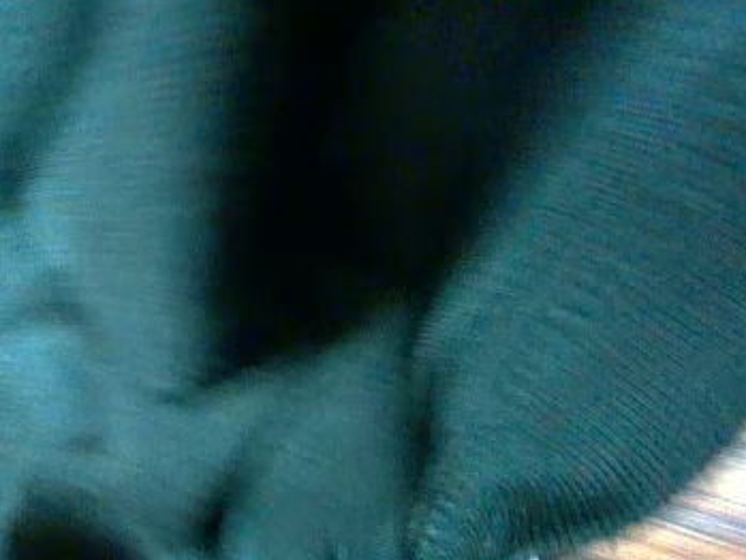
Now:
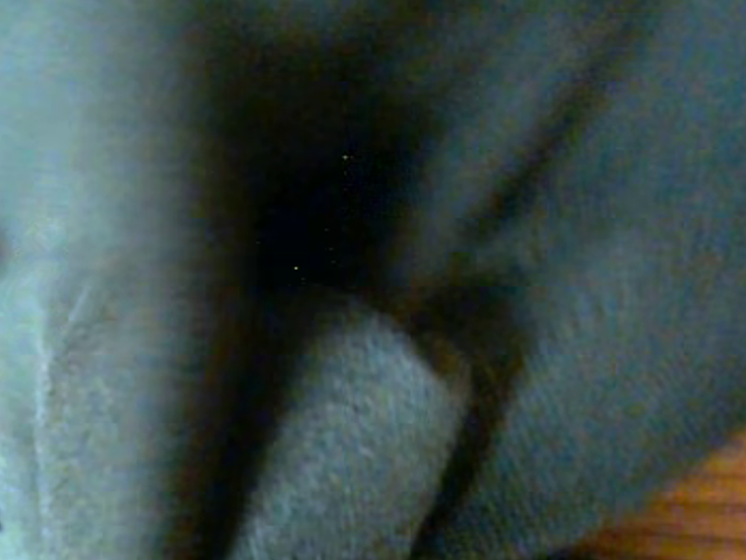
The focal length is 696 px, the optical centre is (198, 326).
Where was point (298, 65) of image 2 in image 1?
out of view
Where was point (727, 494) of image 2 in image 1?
out of view
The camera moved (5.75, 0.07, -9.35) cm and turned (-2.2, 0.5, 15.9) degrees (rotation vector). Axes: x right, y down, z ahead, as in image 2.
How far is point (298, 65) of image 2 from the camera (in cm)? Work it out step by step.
In image 1: out of view, so can't triangulate
Depth by eye ≈ 13.0 cm
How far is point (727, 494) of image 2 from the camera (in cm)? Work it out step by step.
In image 1: out of view, so can't triangulate
Depth by eye ≈ 11.6 cm
